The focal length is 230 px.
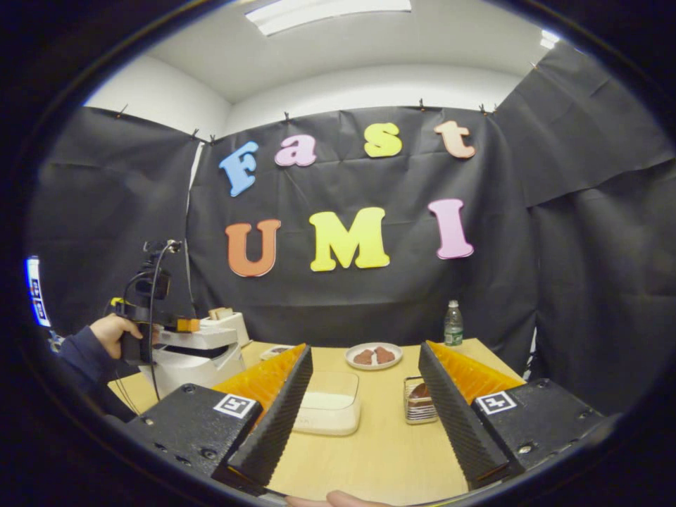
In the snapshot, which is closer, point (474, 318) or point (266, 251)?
point (474, 318)

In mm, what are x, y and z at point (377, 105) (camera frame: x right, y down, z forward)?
(202, -998, 1060)

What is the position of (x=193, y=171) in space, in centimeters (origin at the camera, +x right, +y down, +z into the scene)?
(-92.4, -57.9, 111.5)

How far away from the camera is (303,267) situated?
3.368ft

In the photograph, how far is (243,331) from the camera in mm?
881

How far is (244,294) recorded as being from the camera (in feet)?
3.413

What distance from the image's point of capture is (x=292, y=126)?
110.2 cm

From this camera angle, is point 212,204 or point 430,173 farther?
point 212,204

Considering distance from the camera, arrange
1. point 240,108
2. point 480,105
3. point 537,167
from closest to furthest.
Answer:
1. point 537,167
2. point 480,105
3. point 240,108

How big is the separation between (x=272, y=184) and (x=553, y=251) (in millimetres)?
1390

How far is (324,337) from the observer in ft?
3.169

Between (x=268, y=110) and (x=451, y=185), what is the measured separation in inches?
71.47

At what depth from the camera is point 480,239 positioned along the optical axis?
880 millimetres

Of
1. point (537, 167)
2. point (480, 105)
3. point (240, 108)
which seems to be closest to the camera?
point (537, 167)

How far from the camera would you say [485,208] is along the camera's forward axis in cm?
88.6

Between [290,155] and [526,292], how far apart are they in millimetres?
1420

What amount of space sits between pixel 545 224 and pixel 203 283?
1736 millimetres

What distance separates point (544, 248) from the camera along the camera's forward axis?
695 millimetres

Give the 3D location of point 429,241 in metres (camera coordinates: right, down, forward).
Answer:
(0.391, -0.058, 0.921)

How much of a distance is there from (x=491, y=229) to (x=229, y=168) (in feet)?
4.723

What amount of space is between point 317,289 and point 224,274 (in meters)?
0.504

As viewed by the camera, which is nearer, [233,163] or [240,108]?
[233,163]

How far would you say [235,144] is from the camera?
1.134 metres
